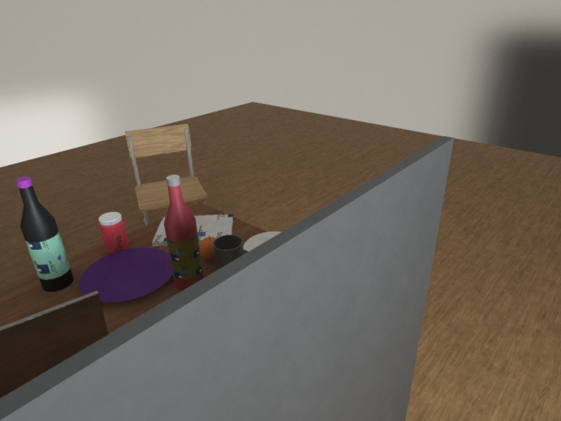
Operator: Along the viewing direction, how far away is the plate at 127,274? Round it.
Robot: 112 centimetres
Operator: Find the distance between the plate at 127,274 and the mug at 227,255. Round it.
Robot: 29 centimetres
Operator: Please report the distance between the lens and the bottle at 43,241. Round it.
Robot: 100 centimetres
Operator: Camera-wise, the spot at pixel 245,256 or the mug at 227,255, which is closer?
Robot: The spot at pixel 245,256
Operator: Give me the depth of the spot at pixel 87,344. Round it.
Robot: 77 centimetres
Operator: Of the spot at pixel 97,269 and the spot at pixel 231,226, which sits deeper in the scene?
Robot: The spot at pixel 231,226
Operator: What's the distance from my viewpoint to the spot at pixel 52,241? Round it.
Robot: 102 centimetres
